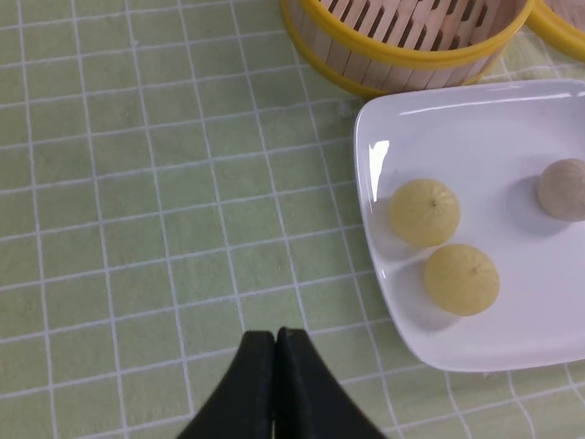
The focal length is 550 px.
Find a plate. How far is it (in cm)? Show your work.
Location: (470, 120)
Opposite edges: (486, 84), (520, 368)
Span in pixels = √((520 - 486)² + (368 - 84)²) = 286 px
Physical span ≈ 24.7 cm
Distance = focal length × physical span / span in pixels = 550 × 24.7 / 286 = 47.5 cm
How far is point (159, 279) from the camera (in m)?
0.442
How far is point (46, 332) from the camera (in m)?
0.422
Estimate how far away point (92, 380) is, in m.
0.412
